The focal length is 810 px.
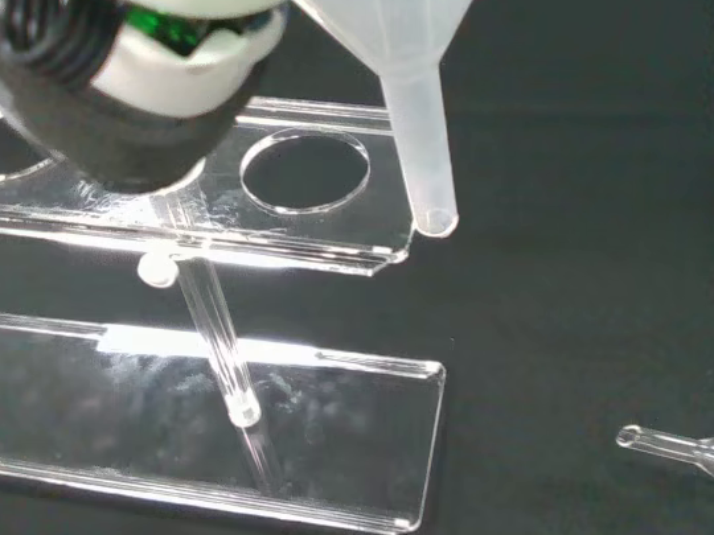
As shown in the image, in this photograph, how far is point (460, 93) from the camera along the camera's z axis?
604mm

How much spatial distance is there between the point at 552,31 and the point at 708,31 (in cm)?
11.1

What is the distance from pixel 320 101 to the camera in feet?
2.01

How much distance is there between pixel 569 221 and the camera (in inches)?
19.95

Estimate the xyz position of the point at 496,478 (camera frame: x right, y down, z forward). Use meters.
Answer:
(0.068, 0.104, 0.392)

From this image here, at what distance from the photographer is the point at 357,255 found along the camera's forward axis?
0.841 feet

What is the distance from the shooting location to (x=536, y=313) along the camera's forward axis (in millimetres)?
459

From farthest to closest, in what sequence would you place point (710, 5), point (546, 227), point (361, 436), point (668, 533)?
point (710, 5) → point (546, 227) → point (361, 436) → point (668, 533)

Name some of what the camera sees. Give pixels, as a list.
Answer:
- clear acrylic funnel stand [273, 234]

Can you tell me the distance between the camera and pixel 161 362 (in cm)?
45.6

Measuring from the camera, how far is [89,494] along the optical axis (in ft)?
1.33

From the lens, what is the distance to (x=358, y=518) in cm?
38.3

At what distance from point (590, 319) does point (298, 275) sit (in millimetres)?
174

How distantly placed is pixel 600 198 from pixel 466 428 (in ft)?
0.63

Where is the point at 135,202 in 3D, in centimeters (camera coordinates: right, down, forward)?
(-7.6, -2.2, 27.9)

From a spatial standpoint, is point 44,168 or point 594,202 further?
point 594,202

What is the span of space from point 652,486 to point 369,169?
21.6cm

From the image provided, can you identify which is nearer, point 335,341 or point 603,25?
point 335,341
